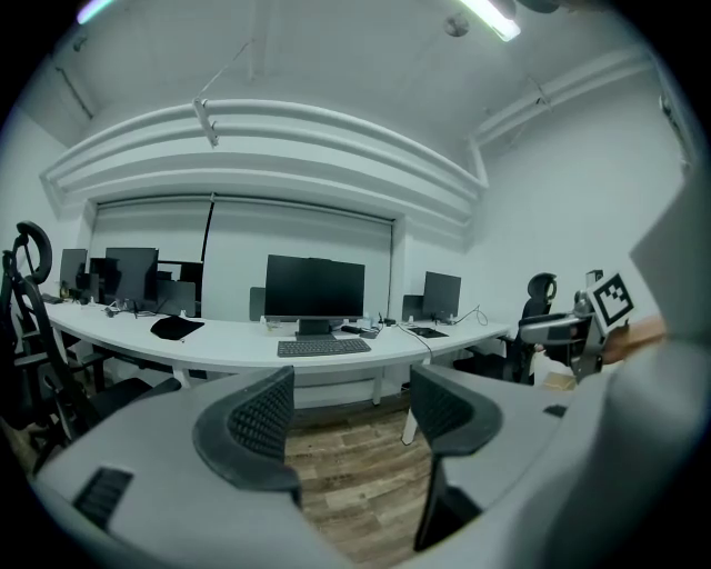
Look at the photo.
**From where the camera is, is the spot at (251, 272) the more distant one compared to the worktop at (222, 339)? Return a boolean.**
true

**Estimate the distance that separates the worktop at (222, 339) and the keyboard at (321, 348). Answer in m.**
0.515 m

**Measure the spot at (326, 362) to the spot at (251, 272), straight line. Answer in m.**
1.089 m

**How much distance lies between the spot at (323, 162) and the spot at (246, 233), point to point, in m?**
0.887 m

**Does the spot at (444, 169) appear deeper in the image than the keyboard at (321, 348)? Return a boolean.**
true

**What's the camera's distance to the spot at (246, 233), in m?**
1.274 m

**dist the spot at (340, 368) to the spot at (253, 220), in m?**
1.383 m

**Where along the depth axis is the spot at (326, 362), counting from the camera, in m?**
0.643 m

